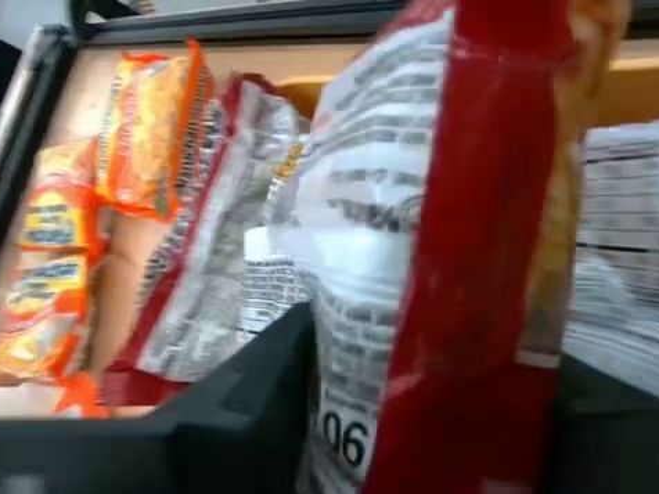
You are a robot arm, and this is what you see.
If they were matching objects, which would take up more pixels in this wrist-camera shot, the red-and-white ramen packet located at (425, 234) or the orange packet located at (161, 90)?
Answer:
the red-and-white ramen packet
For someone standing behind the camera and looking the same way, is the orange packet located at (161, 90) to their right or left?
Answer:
left
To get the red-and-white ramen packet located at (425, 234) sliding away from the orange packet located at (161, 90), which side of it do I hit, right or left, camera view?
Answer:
left
